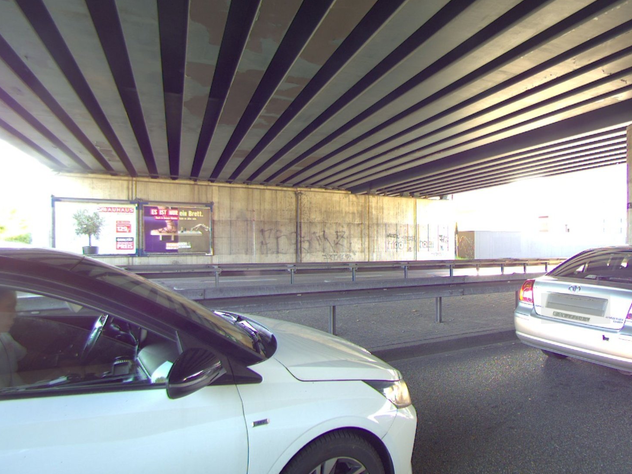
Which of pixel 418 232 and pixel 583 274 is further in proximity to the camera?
pixel 418 232

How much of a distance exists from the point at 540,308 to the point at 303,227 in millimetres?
23689

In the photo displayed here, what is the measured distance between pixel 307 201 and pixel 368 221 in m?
5.00

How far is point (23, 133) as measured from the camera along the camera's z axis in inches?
634

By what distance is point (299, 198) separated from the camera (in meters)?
27.8

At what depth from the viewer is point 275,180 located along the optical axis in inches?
1093

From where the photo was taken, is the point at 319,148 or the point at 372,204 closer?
the point at 319,148

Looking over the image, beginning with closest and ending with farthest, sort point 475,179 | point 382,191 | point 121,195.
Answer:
point 121,195 < point 475,179 < point 382,191

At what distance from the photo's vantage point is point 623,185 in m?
12.2

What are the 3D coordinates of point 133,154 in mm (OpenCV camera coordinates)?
(-8148, -3556, 19841)

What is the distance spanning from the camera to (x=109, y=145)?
20273 millimetres

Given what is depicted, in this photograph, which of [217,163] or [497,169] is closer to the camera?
[497,169]

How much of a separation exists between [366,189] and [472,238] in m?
11.3

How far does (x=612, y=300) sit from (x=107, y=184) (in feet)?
77.9

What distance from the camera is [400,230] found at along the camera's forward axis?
3144cm

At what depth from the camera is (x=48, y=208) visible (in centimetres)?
2189

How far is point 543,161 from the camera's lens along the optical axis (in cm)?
2063

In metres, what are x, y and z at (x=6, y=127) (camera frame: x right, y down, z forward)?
(-11.28, -3.86, 16.56)

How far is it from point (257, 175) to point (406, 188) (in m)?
11.8

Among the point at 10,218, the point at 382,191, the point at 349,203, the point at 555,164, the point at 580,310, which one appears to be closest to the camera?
the point at 580,310

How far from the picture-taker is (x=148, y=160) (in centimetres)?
2460

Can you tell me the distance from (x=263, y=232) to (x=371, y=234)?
8005mm

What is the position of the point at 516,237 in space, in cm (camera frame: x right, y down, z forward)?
(1845, 0, 3798)
